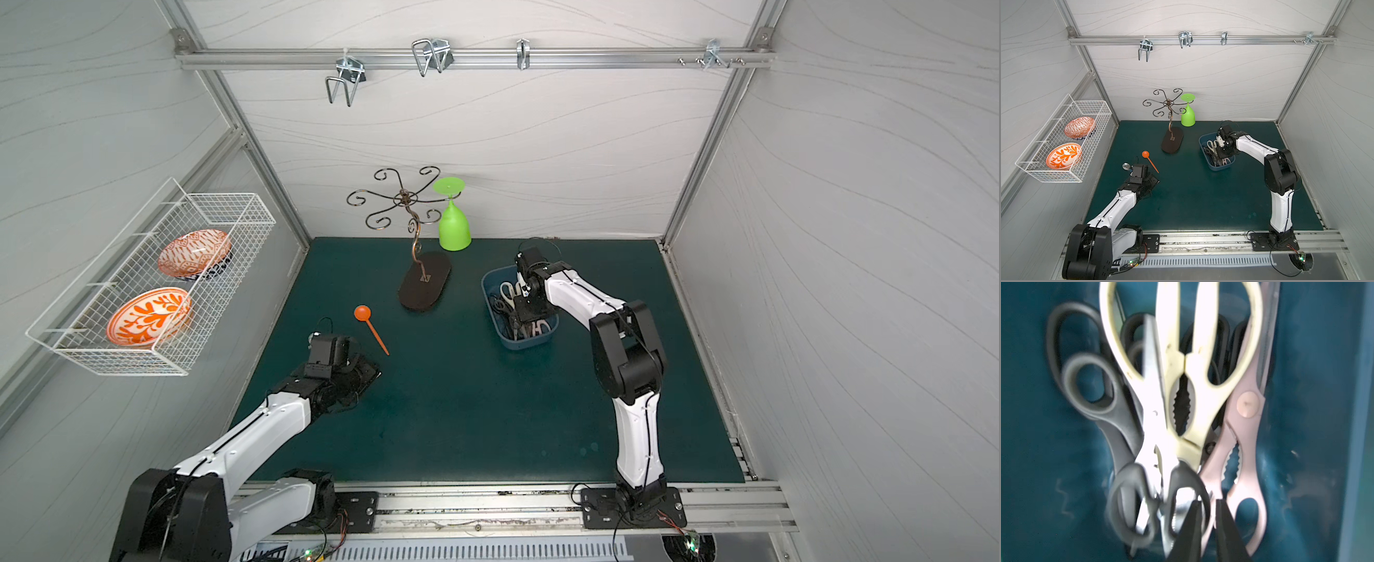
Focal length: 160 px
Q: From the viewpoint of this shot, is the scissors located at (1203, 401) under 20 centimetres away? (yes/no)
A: yes
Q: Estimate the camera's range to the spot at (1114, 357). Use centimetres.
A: 9.8 centimetres
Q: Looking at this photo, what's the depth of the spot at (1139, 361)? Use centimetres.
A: 9.5 centimetres
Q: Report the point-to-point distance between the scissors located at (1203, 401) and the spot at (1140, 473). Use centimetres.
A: 5.5 centimetres
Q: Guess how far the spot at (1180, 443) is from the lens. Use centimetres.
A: 9.7 centimetres
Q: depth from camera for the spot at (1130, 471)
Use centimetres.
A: 10.1 centimetres
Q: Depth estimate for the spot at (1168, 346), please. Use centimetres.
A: 8.8 centimetres
